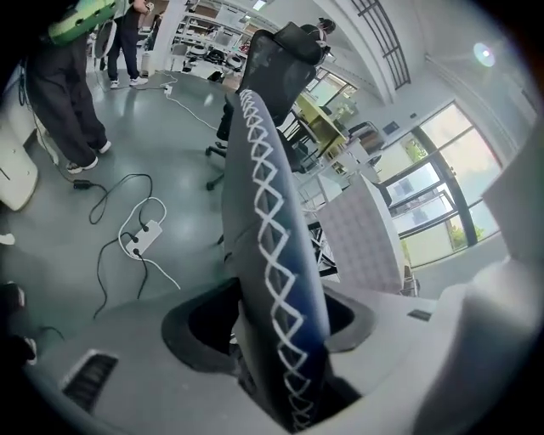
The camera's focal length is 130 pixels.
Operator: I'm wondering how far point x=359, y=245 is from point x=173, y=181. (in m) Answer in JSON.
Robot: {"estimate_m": 1.285}
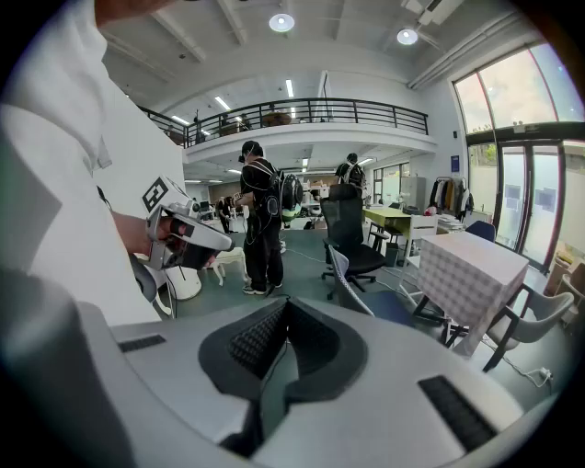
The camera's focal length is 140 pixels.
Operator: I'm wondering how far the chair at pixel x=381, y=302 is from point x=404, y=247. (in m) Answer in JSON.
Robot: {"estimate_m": 1.756}
